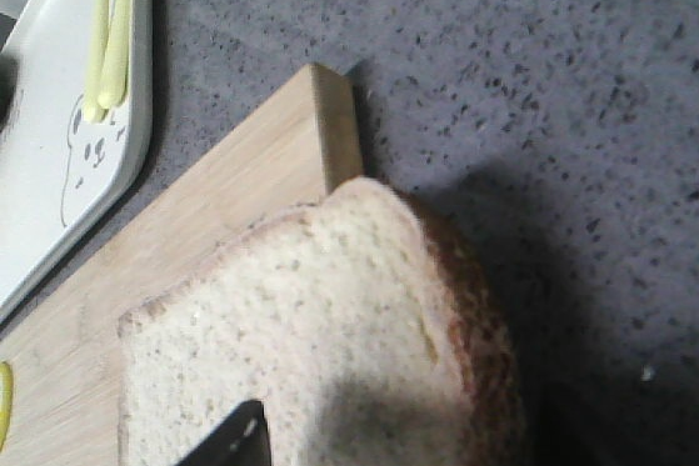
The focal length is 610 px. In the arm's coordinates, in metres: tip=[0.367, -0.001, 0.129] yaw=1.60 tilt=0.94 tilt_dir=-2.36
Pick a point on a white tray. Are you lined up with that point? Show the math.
White tray: pixel (65, 166)
Spot straight below the gripper: (411, 439)
Offset right in the image ~ -0.314 m
Offset up in the image ~ 0.171 m
Image right, in the arm's axes = (cos(yaw), sin(yaw)) = (cos(1.60), sin(1.60)) = (-0.029, 1.000)
Image up, in the arm's axes = (-sin(yaw), cos(yaw)) = (-1.000, -0.029)
Move = offset right * image right + offset up * image up = -0.314 * (-0.029, 1.000) + 0.171 * (-1.000, -0.029) = (-0.162, -0.319) m
New position = tip + move = (0.367, -0.001) + (-0.162, -0.319) = (0.205, -0.320) m
Distance to move = sqrt((-0.162)**2 + (-0.319)**2) = 0.358 m
Lined up (within 0.02 m)? 0.358 >= 0.02, so no
